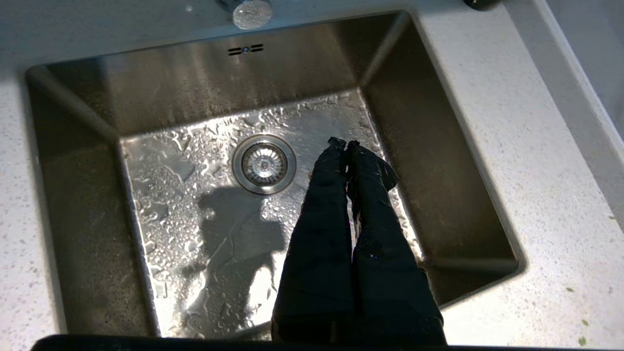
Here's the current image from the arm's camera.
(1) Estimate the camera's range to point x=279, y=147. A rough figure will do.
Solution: 59 cm.
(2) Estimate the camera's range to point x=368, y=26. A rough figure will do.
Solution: 47 cm.
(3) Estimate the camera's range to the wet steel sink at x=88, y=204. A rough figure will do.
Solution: 40 cm.
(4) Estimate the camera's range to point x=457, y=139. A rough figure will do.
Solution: 45 cm.
